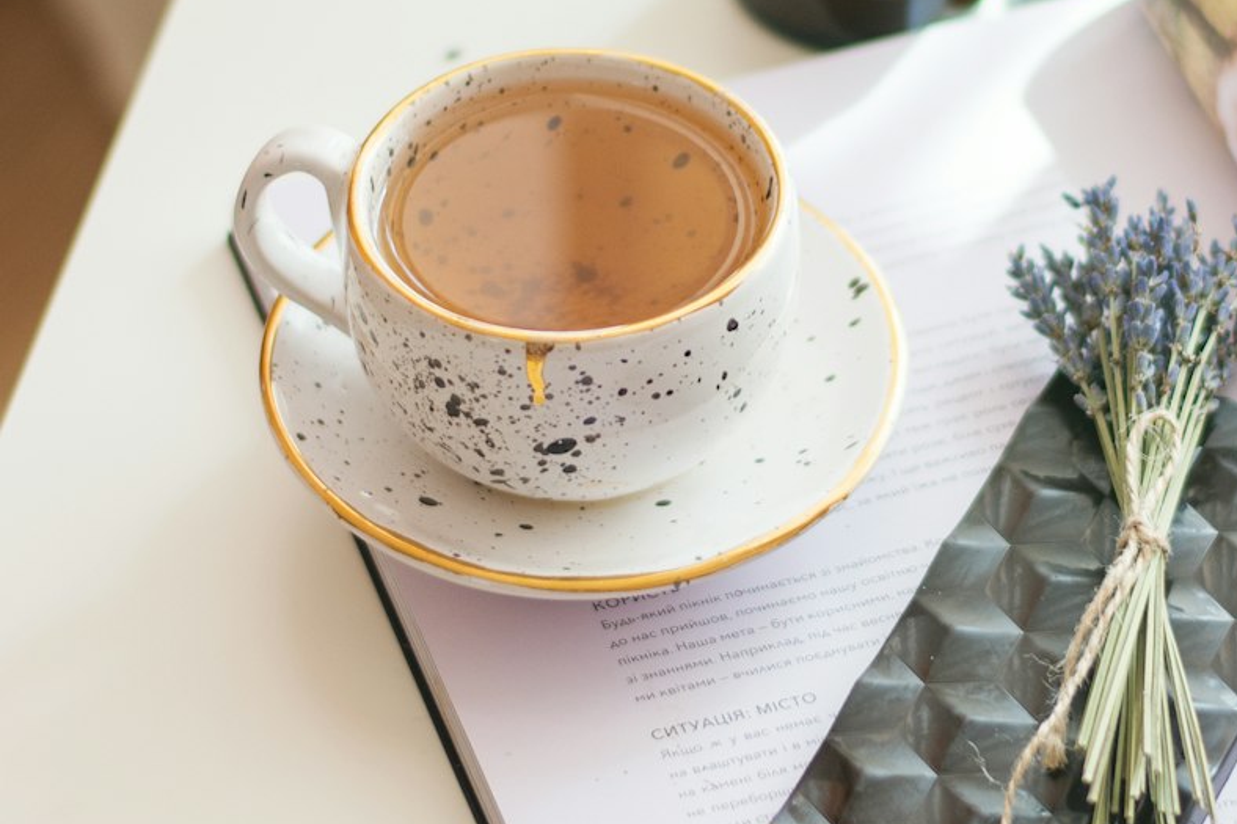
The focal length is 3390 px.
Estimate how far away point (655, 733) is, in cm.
65.9
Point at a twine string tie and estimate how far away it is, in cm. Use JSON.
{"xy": [1088, 636], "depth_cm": 65.6}
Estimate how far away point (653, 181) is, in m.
0.681
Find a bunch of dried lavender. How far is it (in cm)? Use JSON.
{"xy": [1151, 443], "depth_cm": 68.9}
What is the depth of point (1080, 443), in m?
0.705
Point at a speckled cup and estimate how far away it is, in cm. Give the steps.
Position in the image: (532, 369)
Opposite edges: (236, 204), (768, 374)
Apparent size = √((768 - 236)² + (374 - 204)²) = 559 px
Physical size ≈ 10.8 cm
Depth = focal length · physical size / apparent size = 3390 · 10.8 / 559 = 65.5 cm
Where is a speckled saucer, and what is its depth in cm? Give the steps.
Position in the image: (611, 532)
Opposite edges: (314, 490), (892, 419)
Apparent size = √((892 - 314)² + (490 - 419)²) = 582 px
Physical size ≈ 11.7 cm
Depth = focal length · physical size / apparent size = 3390 · 11.7 / 582 = 68.1 cm
